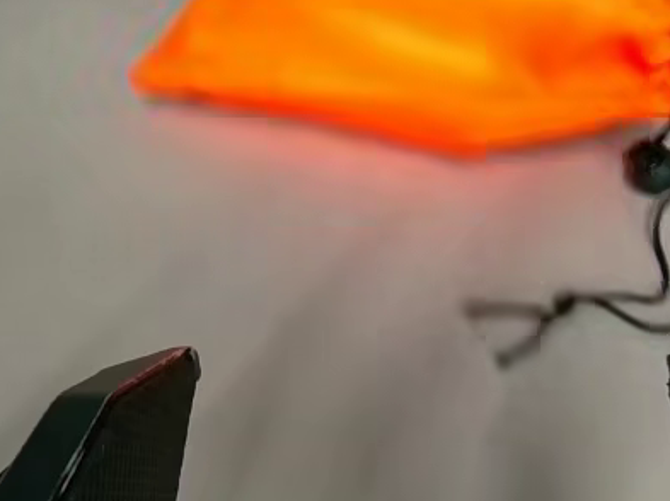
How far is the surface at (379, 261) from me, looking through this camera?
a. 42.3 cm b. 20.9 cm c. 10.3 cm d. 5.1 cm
b

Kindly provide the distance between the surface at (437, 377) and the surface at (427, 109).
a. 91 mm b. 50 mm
a

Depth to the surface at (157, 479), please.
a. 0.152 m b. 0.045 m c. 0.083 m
c

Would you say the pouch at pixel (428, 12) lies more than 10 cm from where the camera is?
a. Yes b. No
a

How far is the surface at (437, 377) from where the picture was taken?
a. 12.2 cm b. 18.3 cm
b

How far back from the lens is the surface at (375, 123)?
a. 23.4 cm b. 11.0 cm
a

